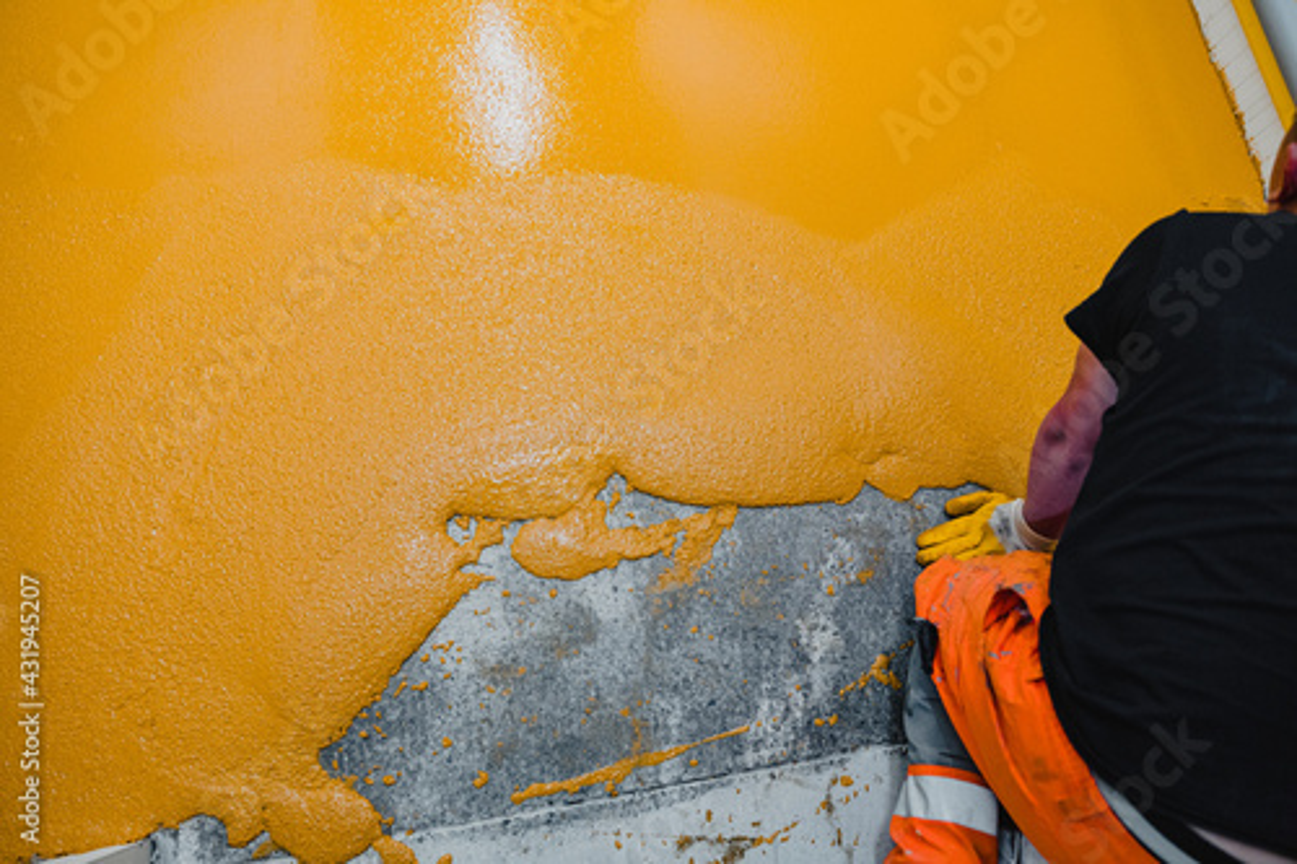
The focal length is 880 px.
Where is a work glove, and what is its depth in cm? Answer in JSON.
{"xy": [981, 530], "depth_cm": 129.0}
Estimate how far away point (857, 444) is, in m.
1.301
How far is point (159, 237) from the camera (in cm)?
126.0
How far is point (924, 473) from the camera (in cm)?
131.6
